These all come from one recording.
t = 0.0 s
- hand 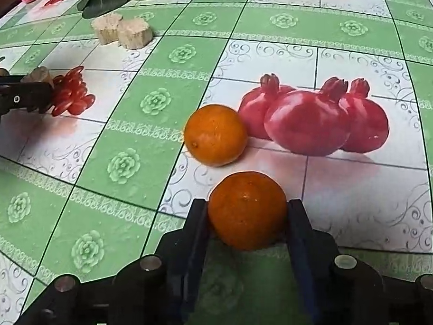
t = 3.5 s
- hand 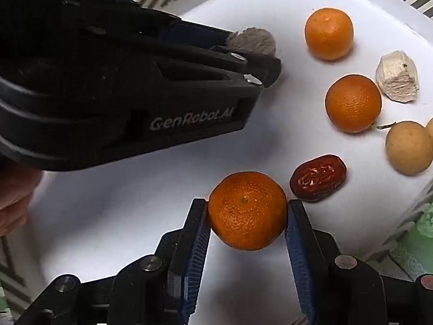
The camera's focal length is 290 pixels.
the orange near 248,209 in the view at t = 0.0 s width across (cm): 3.1
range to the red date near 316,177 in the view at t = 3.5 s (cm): 13.3
